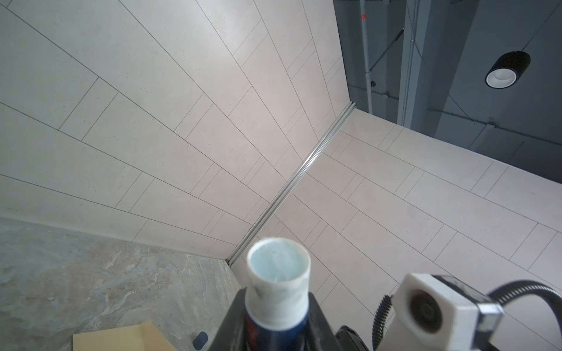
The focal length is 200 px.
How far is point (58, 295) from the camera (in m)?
0.354
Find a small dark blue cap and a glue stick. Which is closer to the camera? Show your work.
Small dark blue cap: pixel (202, 339), depth ≈ 46.7 cm
Glue stick: pixel (276, 301), depth ≈ 6.7 cm
Comparison: 6.7 < 46.7
Closer: glue stick
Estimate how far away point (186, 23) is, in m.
0.450
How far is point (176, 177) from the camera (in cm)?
61.5
